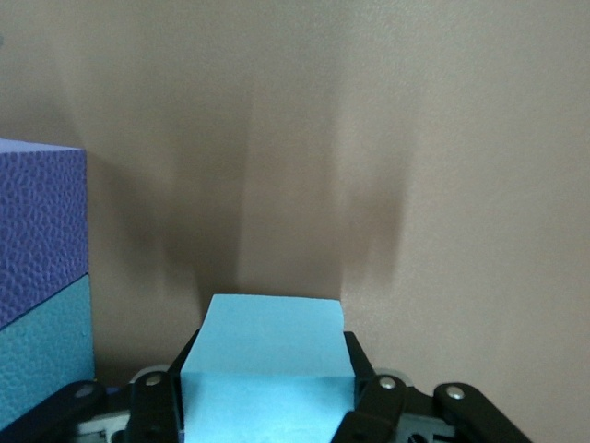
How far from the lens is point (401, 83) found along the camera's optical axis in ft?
0.487

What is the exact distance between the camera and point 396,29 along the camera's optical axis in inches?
5.65

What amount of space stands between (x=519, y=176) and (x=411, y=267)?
0.062m

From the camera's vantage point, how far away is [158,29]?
145mm

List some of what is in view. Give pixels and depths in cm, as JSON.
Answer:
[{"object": "blue cube", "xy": [266, 368], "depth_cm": 11.8}]

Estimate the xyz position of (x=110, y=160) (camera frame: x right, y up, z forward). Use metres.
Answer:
(-0.084, 0.029, 0.159)

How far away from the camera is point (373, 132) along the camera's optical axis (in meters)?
0.154

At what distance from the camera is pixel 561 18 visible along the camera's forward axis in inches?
5.57

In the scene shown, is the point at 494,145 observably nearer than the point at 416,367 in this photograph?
Yes

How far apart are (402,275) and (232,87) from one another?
114 mm

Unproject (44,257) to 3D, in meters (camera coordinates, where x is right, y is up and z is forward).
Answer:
(-0.101, -0.013, 0.141)

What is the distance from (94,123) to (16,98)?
34mm

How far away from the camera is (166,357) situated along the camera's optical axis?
0.600 ft

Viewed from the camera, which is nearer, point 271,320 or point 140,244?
point 271,320

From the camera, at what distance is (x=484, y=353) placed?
0.179 metres

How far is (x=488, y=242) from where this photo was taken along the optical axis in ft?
0.539

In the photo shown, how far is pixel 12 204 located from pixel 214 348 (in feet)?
0.283
